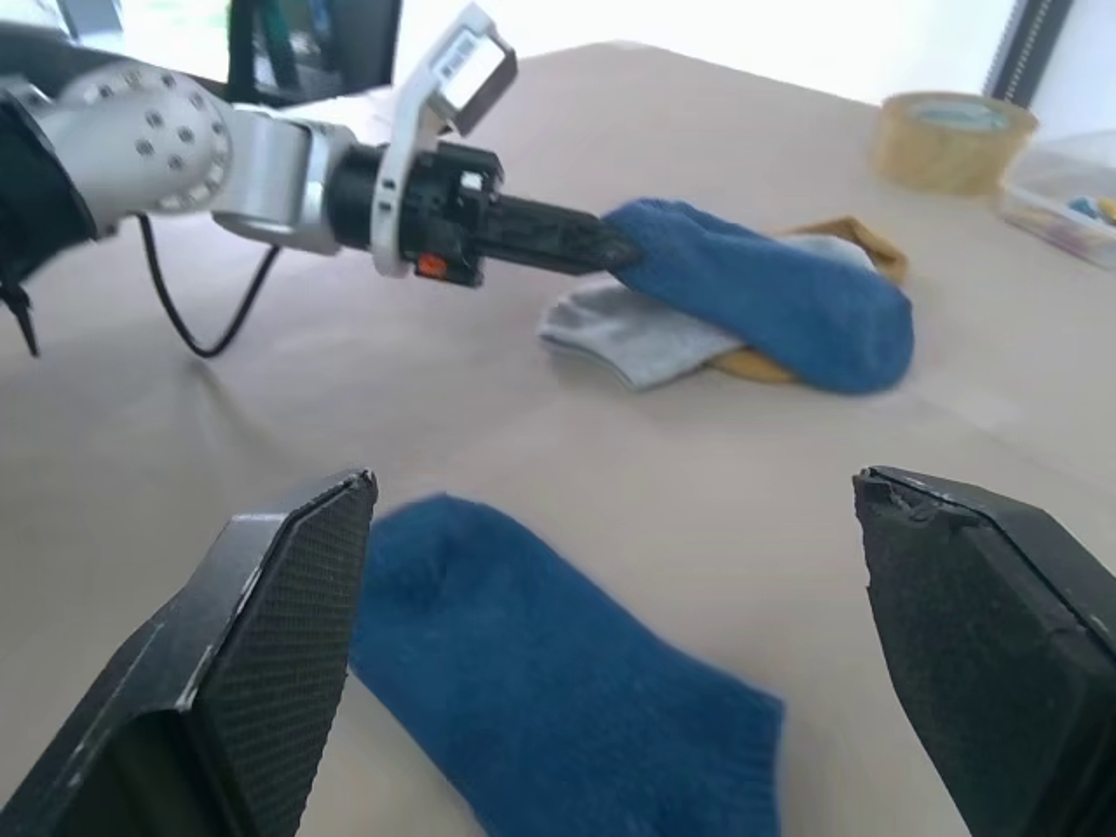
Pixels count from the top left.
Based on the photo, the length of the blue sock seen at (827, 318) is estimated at 14.7 cm.
